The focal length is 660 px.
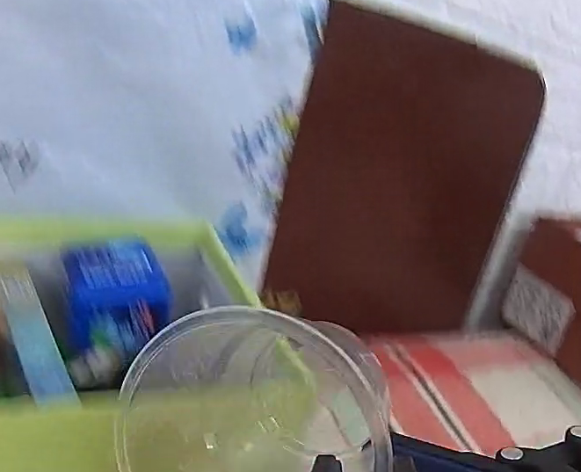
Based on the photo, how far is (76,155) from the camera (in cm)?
35.4

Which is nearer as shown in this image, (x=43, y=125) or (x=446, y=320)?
(x=43, y=125)

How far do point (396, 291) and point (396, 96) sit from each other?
0.522 feet

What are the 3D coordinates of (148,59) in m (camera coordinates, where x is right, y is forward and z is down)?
(-0.080, 0.348, -0.098)

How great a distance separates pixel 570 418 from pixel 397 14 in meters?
0.325

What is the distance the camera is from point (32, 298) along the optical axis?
1.080ft

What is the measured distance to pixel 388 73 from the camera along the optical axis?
0.421m

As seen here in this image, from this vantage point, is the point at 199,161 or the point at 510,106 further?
the point at 510,106

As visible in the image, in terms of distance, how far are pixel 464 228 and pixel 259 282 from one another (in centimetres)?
17.6

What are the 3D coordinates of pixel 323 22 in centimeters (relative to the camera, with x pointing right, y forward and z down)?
(1.7, 38.4, -13.0)

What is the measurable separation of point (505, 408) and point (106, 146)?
330mm

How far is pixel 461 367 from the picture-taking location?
1.592 feet

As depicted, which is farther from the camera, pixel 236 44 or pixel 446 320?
pixel 446 320

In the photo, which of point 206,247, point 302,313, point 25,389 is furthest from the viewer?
point 302,313

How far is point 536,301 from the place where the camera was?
551 mm

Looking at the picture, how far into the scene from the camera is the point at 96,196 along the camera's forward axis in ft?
1.211

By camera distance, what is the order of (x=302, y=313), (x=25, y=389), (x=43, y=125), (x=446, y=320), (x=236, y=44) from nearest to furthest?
(x=25, y=389) < (x=43, y=125) < (x=236, y=44) < (x=302, y=313) < (x=446, y=320)

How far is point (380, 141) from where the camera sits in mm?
441

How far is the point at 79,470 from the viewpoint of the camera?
0.802 ft

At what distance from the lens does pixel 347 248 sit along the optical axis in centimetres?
46.9

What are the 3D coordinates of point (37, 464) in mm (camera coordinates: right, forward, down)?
(-103, 234, 87)

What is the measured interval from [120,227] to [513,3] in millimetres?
331

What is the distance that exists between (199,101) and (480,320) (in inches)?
13.77
